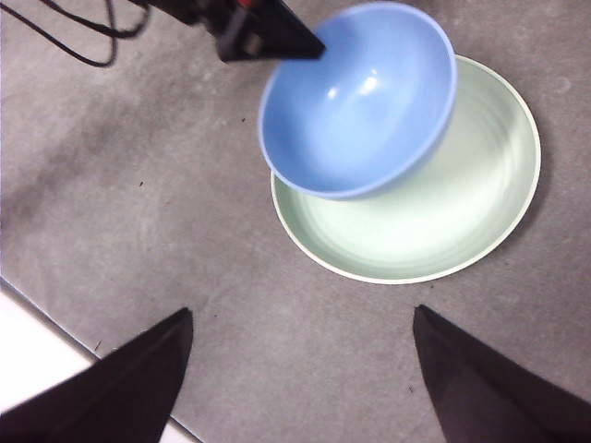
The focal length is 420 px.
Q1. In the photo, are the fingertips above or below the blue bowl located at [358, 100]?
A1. Below.

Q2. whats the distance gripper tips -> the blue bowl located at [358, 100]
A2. 243 mm.

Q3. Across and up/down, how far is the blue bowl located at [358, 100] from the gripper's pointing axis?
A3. 44 mm to the right and 42 mm up.

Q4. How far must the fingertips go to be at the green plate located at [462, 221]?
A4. 217 mm.

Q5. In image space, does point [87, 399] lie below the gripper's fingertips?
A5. Yes.

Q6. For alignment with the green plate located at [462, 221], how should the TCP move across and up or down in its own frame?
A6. 116 mm to the right and 39 mm down.

